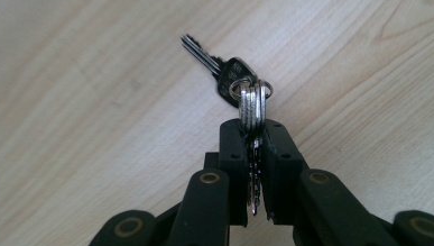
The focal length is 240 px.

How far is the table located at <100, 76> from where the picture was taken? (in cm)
15
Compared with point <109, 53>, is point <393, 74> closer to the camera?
Yep
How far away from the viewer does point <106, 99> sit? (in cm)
15
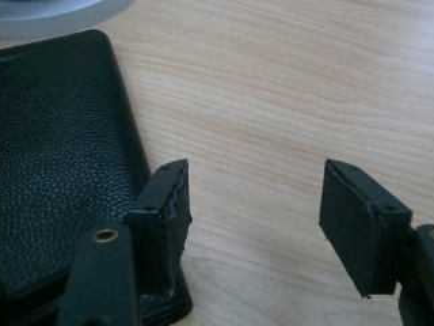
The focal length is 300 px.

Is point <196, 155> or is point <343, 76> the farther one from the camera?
point <343, 76>
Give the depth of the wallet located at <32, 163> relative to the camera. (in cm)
14
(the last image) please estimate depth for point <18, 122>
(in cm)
16
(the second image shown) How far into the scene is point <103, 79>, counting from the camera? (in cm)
17
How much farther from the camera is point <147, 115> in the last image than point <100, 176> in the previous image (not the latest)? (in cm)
4
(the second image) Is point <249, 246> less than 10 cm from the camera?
Nope
